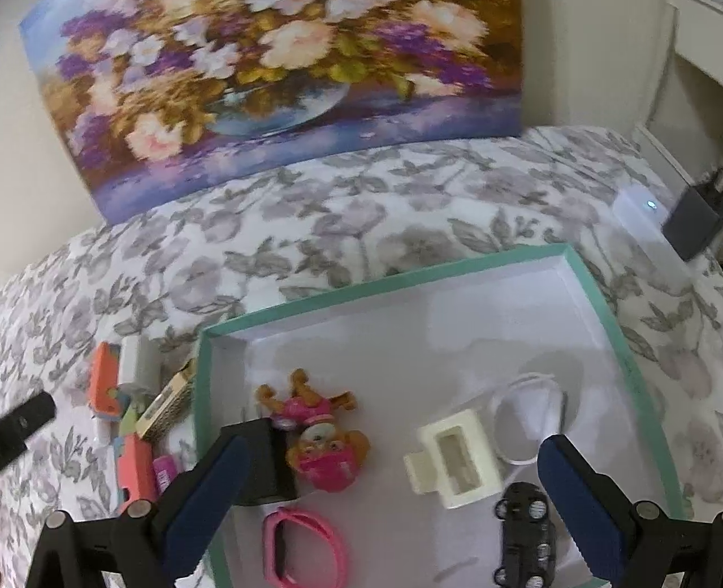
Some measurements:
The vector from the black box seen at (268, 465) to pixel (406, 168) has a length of 31cm.
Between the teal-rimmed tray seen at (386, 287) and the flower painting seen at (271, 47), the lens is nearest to the teal-rimmed tray.
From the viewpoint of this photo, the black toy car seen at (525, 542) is 13cm away.
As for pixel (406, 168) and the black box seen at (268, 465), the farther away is pixel (406, 168).
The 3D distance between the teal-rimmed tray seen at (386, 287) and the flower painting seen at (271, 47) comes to 29cm.
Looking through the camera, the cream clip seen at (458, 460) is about 17cm away.
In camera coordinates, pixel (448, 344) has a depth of 24cm.
